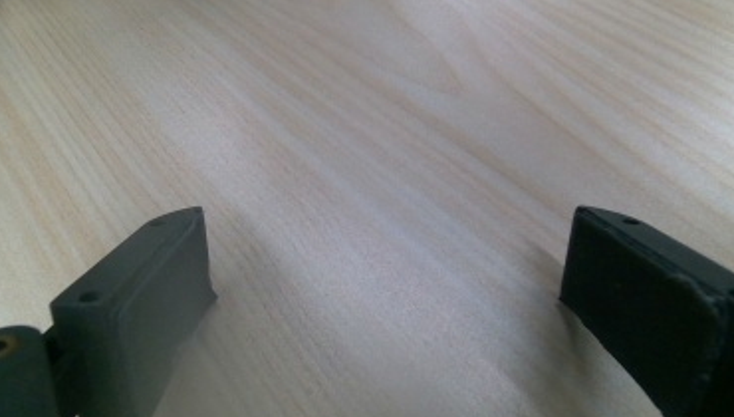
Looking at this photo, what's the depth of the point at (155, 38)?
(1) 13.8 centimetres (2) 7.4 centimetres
1
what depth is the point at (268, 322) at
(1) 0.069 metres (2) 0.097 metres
2
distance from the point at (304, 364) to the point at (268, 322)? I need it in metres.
0.012 metres
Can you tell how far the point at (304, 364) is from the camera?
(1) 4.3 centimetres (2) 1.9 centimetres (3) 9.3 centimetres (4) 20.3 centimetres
3
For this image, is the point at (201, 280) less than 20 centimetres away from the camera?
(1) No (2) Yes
2
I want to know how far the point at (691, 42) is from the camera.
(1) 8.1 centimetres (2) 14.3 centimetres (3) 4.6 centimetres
2
